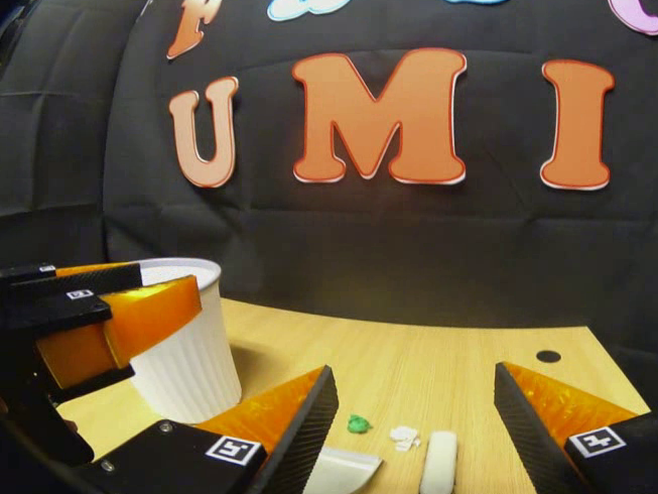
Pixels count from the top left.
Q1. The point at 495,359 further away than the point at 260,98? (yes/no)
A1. no

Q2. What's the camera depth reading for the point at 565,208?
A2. ~52.0 cm

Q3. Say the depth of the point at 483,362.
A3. ~51.6 cm

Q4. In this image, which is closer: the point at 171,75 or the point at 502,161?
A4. the point at 502,161

